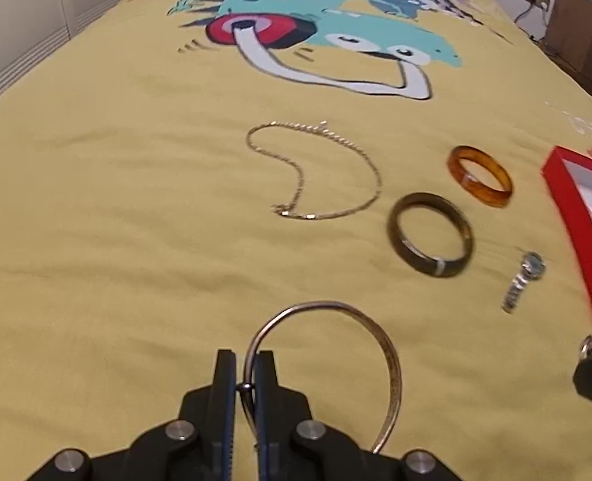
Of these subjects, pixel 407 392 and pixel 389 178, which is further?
pixel 389 178

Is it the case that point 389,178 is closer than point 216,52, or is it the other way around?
point 389,178

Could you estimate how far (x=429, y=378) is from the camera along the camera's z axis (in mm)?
201

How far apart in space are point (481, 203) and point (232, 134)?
24.0cm

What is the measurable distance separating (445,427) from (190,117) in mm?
348

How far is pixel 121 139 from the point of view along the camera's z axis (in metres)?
0.32

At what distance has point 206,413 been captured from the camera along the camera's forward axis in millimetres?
81

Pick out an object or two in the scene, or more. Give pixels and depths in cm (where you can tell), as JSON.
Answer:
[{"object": "gold chain necklace", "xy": [367, 160]}, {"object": "small wristwatch", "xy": [524, 275], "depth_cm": 25.4}, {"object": "thin metal bangle", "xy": [387, 349]}, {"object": "amber bangle", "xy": [480, 189]}, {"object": "dark bangle", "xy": [401, 241]}]

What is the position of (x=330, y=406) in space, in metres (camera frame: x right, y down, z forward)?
(0.021, 0.093, 0.186)

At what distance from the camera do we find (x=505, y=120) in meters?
0.40

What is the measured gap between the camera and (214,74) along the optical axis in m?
0.41

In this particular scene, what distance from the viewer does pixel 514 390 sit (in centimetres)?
19.6

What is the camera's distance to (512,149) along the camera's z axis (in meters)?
0.36

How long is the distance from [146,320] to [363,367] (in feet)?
0.45

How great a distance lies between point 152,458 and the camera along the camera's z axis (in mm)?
61

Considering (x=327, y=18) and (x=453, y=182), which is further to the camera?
(x=327, y=18)

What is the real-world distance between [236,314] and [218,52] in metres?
0.41

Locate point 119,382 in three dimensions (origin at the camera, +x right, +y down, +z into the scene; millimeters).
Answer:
(-103, 83, 180)
